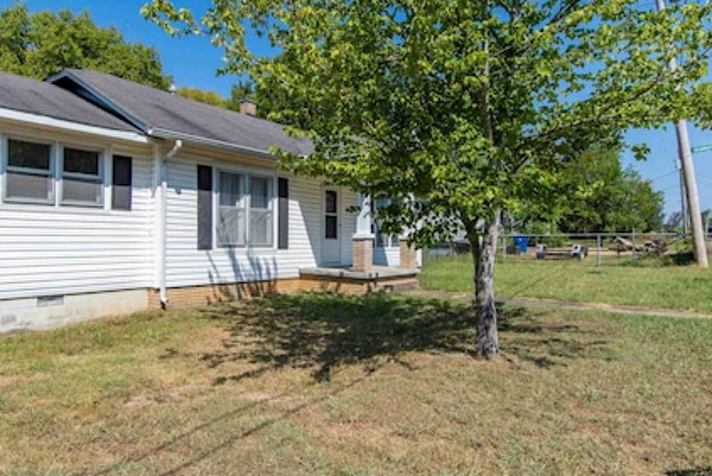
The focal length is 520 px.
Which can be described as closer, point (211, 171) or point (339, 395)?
point (339, 395)

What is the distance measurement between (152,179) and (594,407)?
7.27 m

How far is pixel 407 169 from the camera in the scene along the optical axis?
5044mm

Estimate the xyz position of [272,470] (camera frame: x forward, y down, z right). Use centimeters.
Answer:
(323, 144, -53)

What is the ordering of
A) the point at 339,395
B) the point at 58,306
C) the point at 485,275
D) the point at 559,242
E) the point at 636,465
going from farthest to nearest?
1. the point at 559,242
2. the point at 58,306
3. the point at 485,275
4. the point at 339,395
5. the point at 636,465

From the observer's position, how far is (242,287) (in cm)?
1031

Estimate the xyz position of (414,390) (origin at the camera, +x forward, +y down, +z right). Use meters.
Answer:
(4.86, 1.39, 0.51)

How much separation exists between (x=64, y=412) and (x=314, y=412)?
207cm

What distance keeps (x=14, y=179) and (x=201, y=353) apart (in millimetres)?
3814

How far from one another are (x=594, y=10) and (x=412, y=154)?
1990 millimetres

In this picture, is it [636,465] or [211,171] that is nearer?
[636,465]

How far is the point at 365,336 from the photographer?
7.18 metres

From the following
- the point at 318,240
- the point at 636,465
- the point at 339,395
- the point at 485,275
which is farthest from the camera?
the point at 318,240

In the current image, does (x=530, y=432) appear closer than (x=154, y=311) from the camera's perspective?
Yes

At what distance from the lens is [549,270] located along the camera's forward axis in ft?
56.2

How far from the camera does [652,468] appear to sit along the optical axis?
3.46 metres

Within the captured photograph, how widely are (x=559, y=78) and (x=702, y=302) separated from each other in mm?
6713

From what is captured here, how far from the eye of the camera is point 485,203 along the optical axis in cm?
475

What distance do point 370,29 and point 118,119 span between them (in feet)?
18.1

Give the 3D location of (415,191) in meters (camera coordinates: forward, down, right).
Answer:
(5.20, -0.46, 0.57)

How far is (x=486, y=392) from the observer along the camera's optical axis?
15.9 ft

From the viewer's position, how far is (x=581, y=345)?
6798mm

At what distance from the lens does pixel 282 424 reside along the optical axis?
3981mm
